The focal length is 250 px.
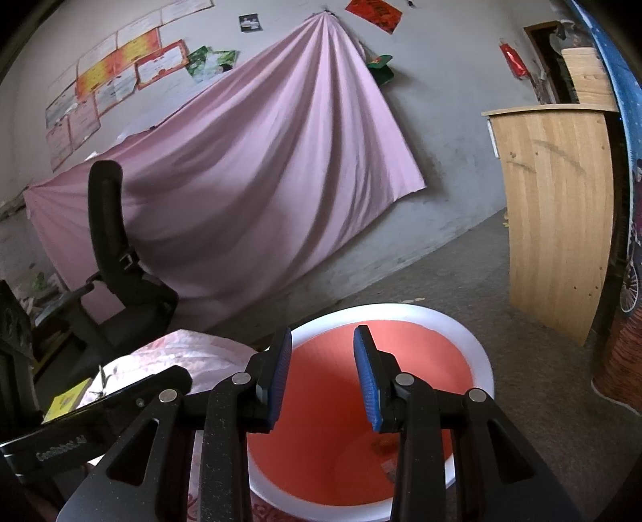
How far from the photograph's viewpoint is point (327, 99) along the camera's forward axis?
92.0 cm

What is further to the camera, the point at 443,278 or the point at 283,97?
the point at 443,278

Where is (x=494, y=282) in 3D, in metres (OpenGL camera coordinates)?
(0.817, -0.069, -0.929)

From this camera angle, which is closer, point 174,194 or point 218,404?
point 218,404

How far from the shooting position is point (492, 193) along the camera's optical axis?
55.68 inches

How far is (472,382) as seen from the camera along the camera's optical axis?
0.18m

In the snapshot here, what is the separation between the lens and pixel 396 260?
131.3cm

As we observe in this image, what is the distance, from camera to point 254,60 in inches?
31.28

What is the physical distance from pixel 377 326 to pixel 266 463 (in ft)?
0.73

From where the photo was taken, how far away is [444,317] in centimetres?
26.0

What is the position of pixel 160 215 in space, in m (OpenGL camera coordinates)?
(-0.663, 0.220, -0.869)

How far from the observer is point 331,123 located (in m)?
0.95

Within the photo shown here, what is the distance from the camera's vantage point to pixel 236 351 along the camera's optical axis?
365 mm

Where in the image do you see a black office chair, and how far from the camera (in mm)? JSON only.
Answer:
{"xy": [116, 281], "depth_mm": 509}

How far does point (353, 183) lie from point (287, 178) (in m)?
0.30

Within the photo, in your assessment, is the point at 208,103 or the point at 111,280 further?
the point at 208,103

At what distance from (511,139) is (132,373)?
3.346 ft

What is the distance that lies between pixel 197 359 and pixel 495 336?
906 millimetres
